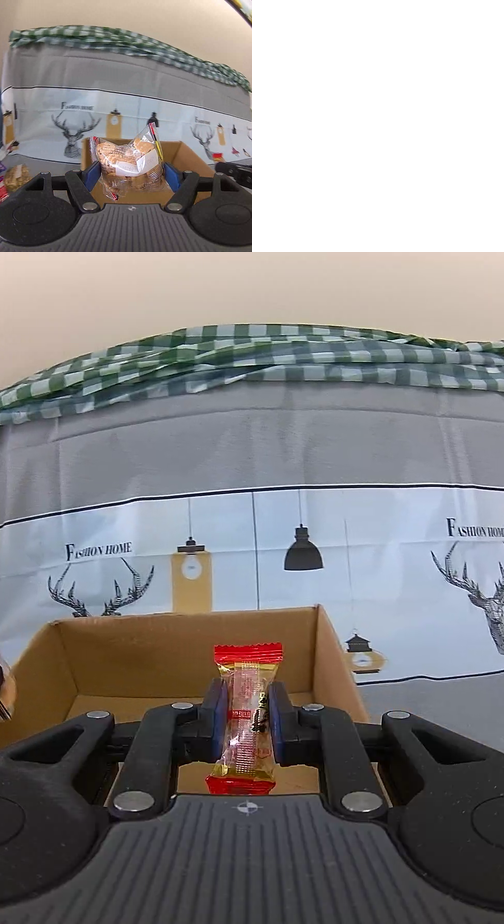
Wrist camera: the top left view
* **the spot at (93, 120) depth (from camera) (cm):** 54.7
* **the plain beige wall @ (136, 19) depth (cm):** 63.3
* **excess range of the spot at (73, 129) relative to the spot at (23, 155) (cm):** 13.5
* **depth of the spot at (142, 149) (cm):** 14.2
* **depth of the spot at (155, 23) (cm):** 65.9
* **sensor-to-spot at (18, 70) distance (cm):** 41.9
